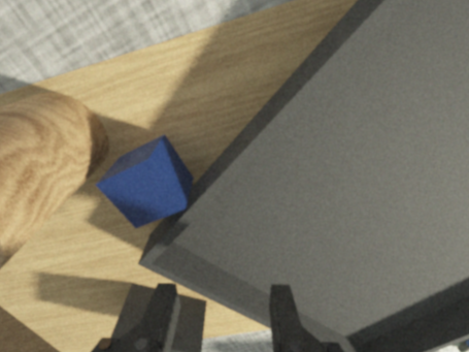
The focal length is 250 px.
- Is the block at (185,328) less than 0.06 metres away from the gripper tips or not?
- No.
- For the fingertips, which is closer: the block at (147,183) or the tray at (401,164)?
- The block.
- Looking at this frame, should the TCP go left to align with pixel (66,275)?
- Yes.
- Is the gripper going to be short of pixel (66,275) even after moving 0.03 metres in the direction it points?
- Yes.
